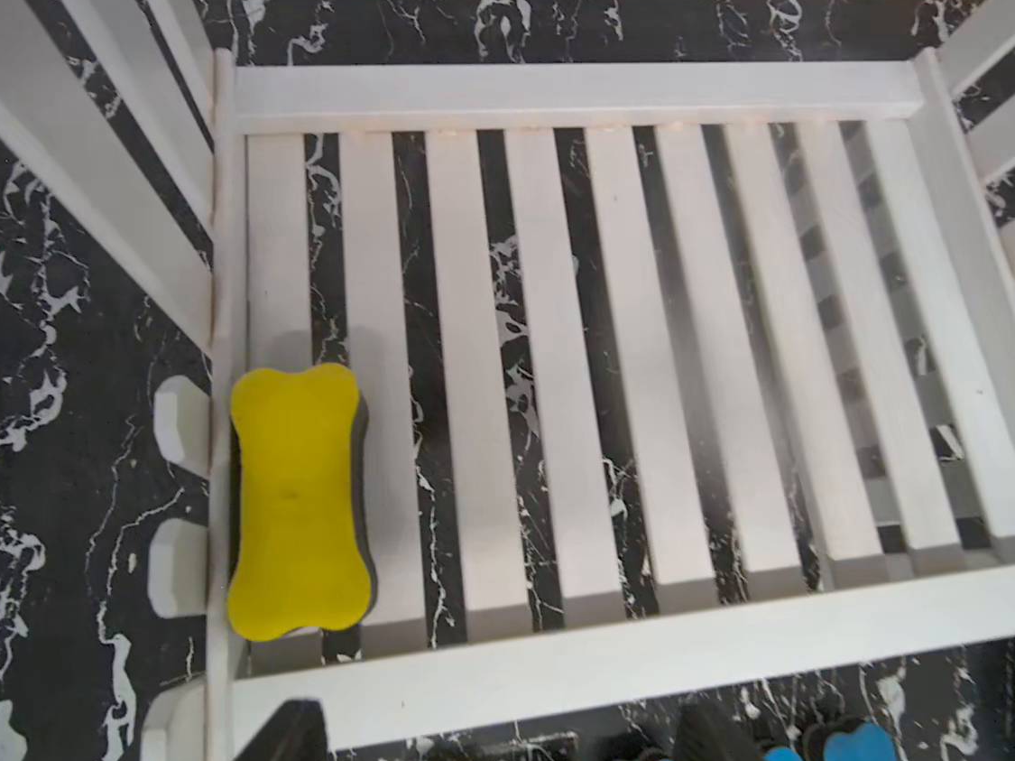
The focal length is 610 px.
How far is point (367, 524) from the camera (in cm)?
18.9
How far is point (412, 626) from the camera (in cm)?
18.4
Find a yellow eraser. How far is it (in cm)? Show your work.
Pixel: (304, 573)
Edges: (240, 505), (360, 499)
Span in pixels = √((360 - 240)² + (505 - 499)²) = 120 px
Real span ≈ 3.2 cm
Distance = focal length × real span / span in pixels = 610 × 3.2 / 120 = 16.3 cm
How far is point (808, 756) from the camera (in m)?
0.307
